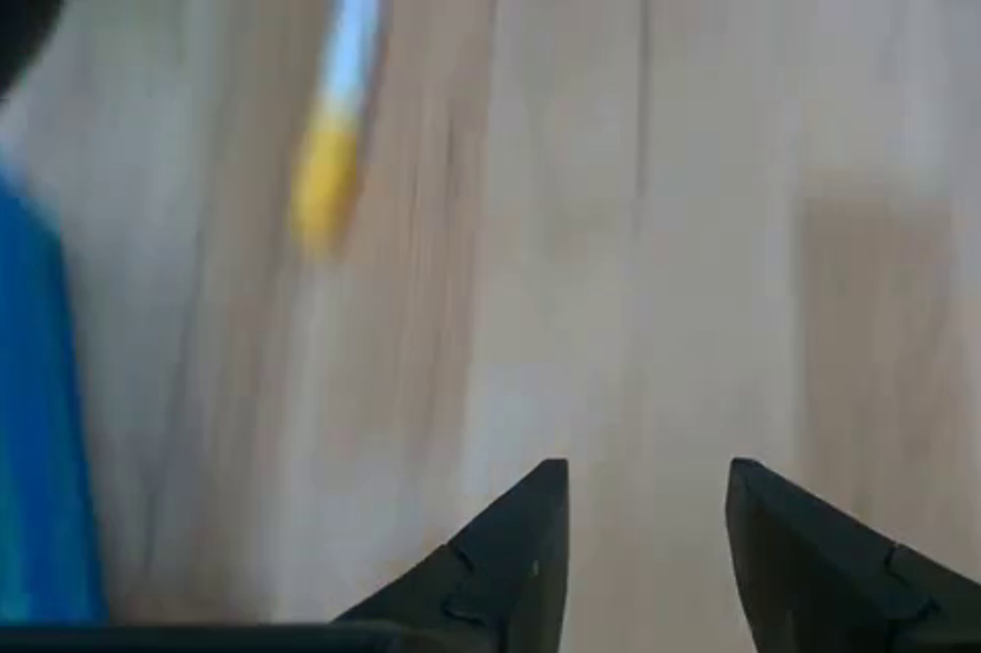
Query: lateral/vertical alignment correction for the yellow highlighter located at (328,157)
Result: I'd say 81 mm left and 50 mm up.
Query: Is the yellow highlighter located at (328,157) still farther away than 50 mm along the line the tool tip is pointing? Write 1 for yes and 0 for no.
Result: 1
